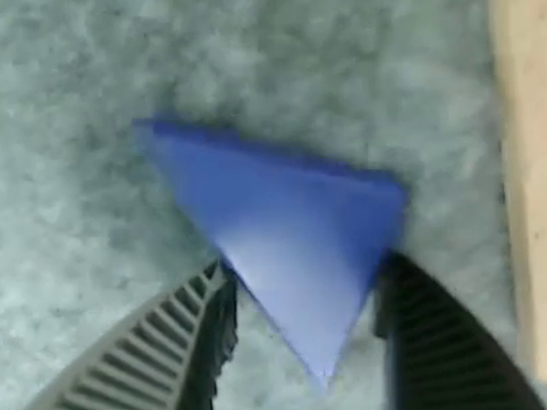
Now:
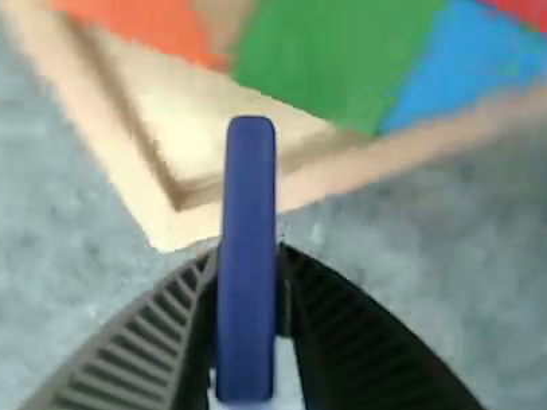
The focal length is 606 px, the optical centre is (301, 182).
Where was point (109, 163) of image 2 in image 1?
[537, 268]
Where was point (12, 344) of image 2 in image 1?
out of view
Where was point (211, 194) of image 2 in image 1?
out of view
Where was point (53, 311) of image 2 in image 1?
out of view
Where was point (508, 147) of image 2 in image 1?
out of view
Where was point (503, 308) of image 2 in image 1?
out of view
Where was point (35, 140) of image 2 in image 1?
[440, 224]
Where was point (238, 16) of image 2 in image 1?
out of view
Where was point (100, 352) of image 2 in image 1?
on the gripper
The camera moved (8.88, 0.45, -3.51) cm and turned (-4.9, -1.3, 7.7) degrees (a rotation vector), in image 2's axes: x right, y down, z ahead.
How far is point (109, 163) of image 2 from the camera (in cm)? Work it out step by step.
Same point in image 1: (537, 268)
Lens distortion: small
Corrected for the turn = (537, 268) rotated by (4.9, 1.3, -7.7) degrees = (557, 183)
Parallax in x = 557 − 109 = 448 px
Pixels from centre = 557 − 301 = 256 px
Depth = (focal length × move right − pixels from centre × move ahead) ÷ parallax = (606 × 8.88 − 256 × (-3.51)) ÷ 448 = (5381.28 − (-898.56)) ÷ 448 = 6279.84 ÷ 448 = 14.0 cm
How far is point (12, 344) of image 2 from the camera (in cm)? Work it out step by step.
Same point in image 1: out of view, so can't triangulate
Depth by eye ≈ 17.2 cm
